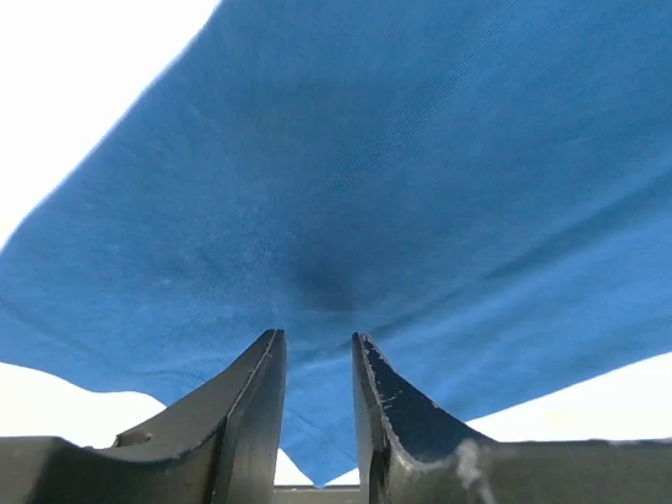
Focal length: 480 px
Input: Does the spot at (281, 144) lie farther from the camera than the spot at (431, 384)?
Output: no
Input: distance from camera to the blue cloth seen at (434, 146)?
Output: 12 cm
Input: What's the camera's distance to the spot at (643, 472)?
Output: 3 cm
Input: distance from camera to the spot at (526, 301)?
Output: 17 cm
Input: Estimate depth: the spot at (309, 240).
Output: 14 cm
Input: how far away is the spot at (130, 122) from the camera in this shot
Output: 12 cm
Input: What is the distance between the blue cloth seen at (434, 146) and the spot at (431, 384), measured point to point?
Output: 11 cm
